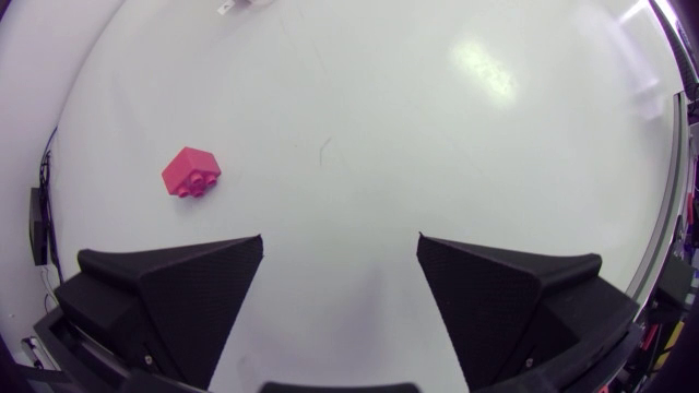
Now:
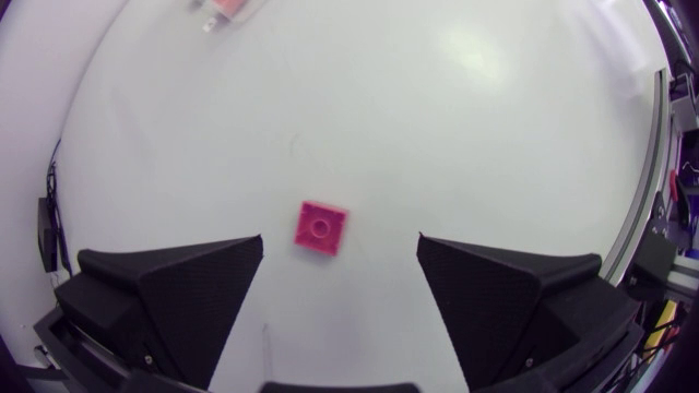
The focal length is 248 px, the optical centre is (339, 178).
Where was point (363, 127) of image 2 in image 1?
[409, 136]
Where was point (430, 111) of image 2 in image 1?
[485, 123]
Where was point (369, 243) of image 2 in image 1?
[409, 276]
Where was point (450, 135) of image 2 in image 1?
[504, 153]
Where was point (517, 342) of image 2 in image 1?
on the gripper
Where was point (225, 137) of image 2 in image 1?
[234, 137]
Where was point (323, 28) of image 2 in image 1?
[361, 18]
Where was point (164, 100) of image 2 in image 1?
[164, 91]
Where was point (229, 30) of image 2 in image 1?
[249, 12]
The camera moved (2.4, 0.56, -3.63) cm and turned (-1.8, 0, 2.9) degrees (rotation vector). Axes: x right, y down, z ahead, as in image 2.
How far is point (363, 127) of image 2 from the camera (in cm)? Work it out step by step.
Same point in image 1: (409, 136)
Lens distortion: small
Corrected for the turn = (409, 136) rotated by (1.8, 0, -2.9) degrees = (407, 124)
Parallax in x = 407 - 363 = 44 px
Pixels from centre = 407 - 339 = 68 px
Depth = (focal length × move right - pixels from centre × move ahead) / parallax = (248 × 2.4 - 68 × (-3.63)) / 44 = (595.2 - (-246.84)) / 44 = 842.04 / 44 = 19.1 cm
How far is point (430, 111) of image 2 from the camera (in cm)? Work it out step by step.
Same point in image 1: (485, 123)
Lens distortion: too large to triangulate
Estimated depth ≈ 17.6 cm
